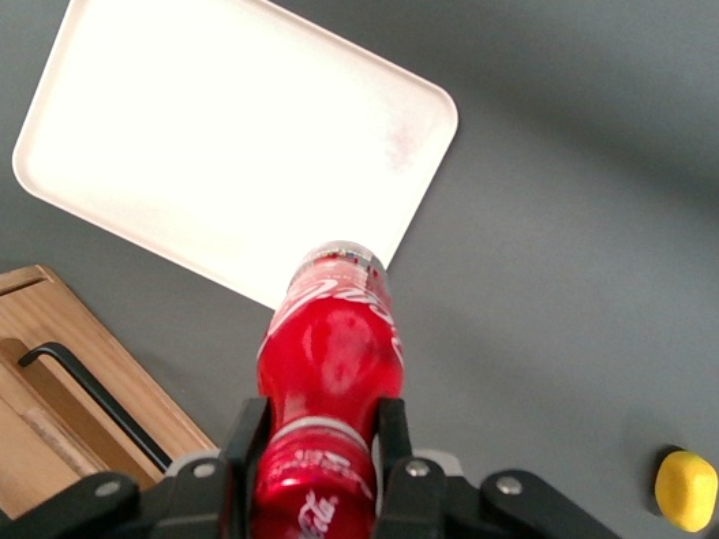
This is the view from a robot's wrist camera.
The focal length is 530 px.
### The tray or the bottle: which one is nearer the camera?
The bottle.

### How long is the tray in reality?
378 millimeters.

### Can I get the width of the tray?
264 millimeters.

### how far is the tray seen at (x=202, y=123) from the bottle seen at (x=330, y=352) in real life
414 millimeters.

